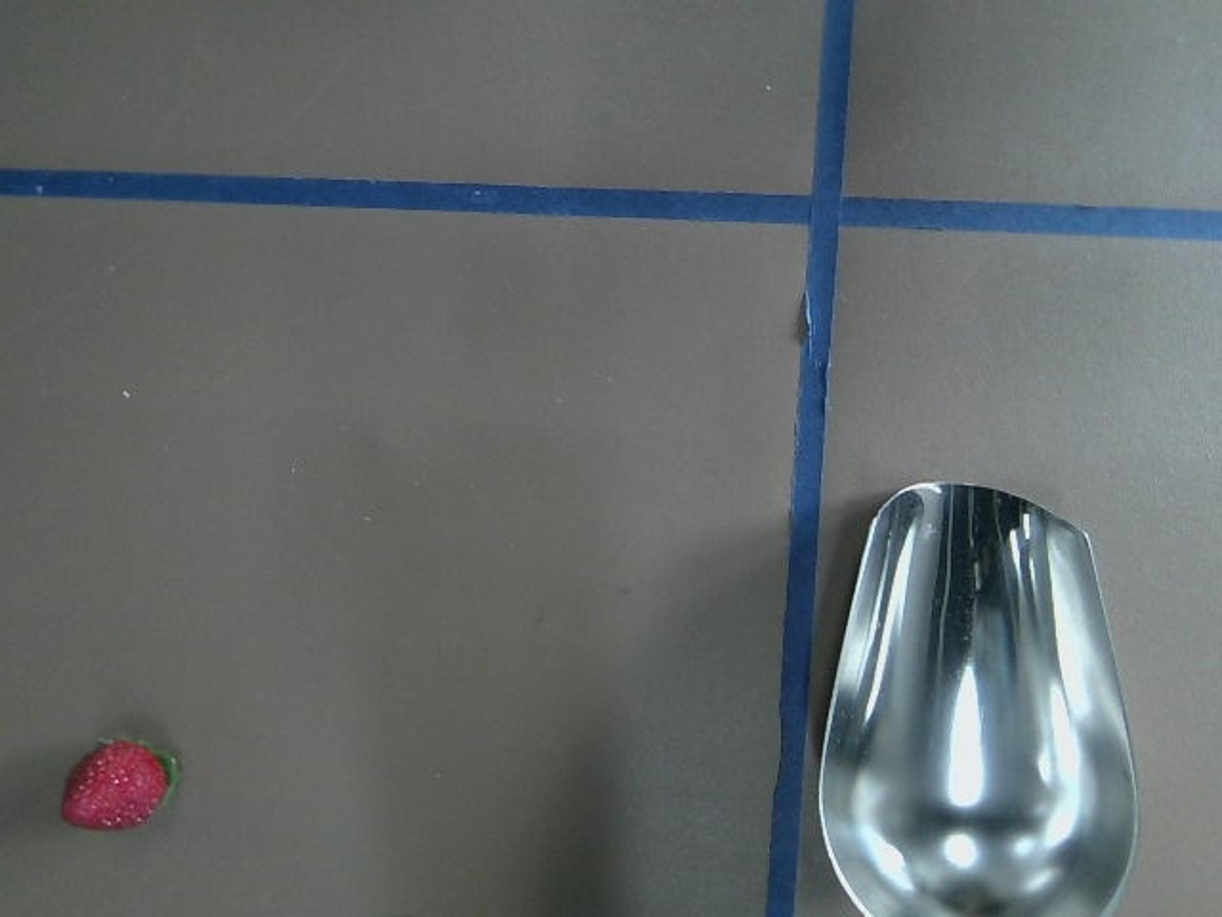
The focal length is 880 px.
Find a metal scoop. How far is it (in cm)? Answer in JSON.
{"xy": [978, 788], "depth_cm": 29.3}
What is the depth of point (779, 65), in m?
0.307
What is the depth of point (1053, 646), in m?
0.293
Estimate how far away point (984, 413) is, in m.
0.307
